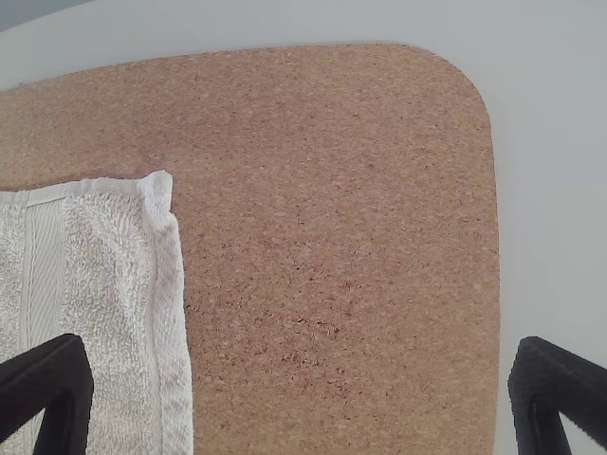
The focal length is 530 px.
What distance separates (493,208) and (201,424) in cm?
14.2

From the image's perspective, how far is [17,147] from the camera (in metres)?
0.23

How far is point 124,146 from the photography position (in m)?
0.22

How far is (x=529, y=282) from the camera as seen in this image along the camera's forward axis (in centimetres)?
19.4

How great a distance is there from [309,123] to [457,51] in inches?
3.26

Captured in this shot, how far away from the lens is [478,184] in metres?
0.20

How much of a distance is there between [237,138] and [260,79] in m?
0.03

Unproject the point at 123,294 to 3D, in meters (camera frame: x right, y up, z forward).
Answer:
(-0.078, -0.023, 0.204)

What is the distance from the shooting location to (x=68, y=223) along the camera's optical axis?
21.5 cm

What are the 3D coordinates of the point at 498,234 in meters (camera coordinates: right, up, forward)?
(0.072, 0.002, 0.191)

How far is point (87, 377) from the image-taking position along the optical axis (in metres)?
0.10

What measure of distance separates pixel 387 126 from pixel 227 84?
0.07m

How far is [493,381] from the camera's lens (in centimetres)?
17.8

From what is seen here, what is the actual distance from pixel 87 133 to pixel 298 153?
10.4 cm

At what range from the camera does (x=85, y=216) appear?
214 millimetres

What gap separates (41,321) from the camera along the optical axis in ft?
0.68

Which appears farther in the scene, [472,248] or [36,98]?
[36,98]

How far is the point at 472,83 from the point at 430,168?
0.06 metres

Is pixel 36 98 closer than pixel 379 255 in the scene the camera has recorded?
No

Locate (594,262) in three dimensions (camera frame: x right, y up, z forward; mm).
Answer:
(121, -10, 193)
